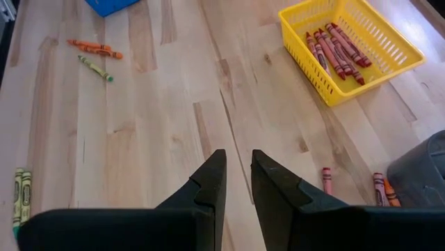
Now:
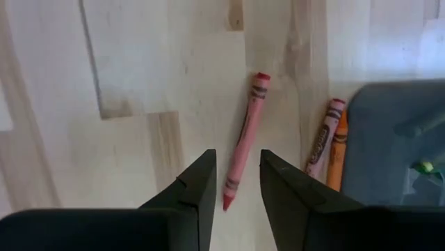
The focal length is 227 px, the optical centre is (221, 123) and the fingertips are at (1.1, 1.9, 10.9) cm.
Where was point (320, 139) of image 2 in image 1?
[377, 198]
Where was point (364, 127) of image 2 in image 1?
[405, 185]
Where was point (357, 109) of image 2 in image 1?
[393, 175]
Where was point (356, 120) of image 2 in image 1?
[396, 182]
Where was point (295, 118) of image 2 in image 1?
[354, 189]
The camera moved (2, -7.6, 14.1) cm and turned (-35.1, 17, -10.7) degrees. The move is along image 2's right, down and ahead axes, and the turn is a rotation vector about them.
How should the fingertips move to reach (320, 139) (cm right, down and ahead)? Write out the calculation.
Same point in image 1: (377, 198)
Lens distortion: small
Without the rotation = (377, 198) rotated by (35.1, -17, 10.7) degrees = (287, 72)
Shift in y = 72 − 139 = -67 px
Pixels from centre = 72 − 123 = -51 px
Depth = (focal length × move down − pixels from centre × move ahead) ÷ shift = (227 × (-7.6) − (-51) × 14.1) ÷ (-67) = (-1725.2 − (-719.1)) ÷ (-67) = -1006.1 ÷ (-67) = 15.0 cm
Right of the camera = (x − centre x) × depth ÷ focal length = (320 − 221) × 15.0 ÷ 227 = 6.5 cm
Down from the camera = (y − centre y) × depth ÷ focal length = (139 − 123) × 15.0 ÷ 227 = 1.1 cm
Offset = (right, down, depth) − fingertips = (6.5, 1.1, 15.0) − (1.1, 1.9, 10.9) = (5.4, -0.8, 4.1) cm
Is that point where the fingertips would close? no
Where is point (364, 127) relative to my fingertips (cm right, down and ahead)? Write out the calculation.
Same point in image 1: (405, 185)
Lens distortion: small
Without the rotation = (405, 185) rotated by (35.1, -17, 10.7) degrees = (311, 65)
Shift in y = 65 − 127 = -62 px
Pixels from centre = 65 − 123 = -58 px
Depth = (focal length × move down − pixels from centre × move ahead) ÷ shift = (227 × (-7.6) − (-58) × 14.1) ÷ (-62) = (-1725.2 − (-817.8)) ÷ (-62) = -907.4 ÷ (-62) = 14.6 cm
Right of the camera = (x − centre x) × depth ÷ focal length = (364 − 221) × 14.6 ÷ 227 = 9.2 cm
Down from the camera = (y − centre y) × depth ÷ focal length = (127 − 123) × 14.6 ÷ 227 = 0.3 cm
Offset = (right, down, depth) − fingertips = (9.2, 0.3, 14.6) − (1.1, 1.9, 10.9) = (8.1, -1.6, 3.7) cm
Is that point where the fingertips would close? no
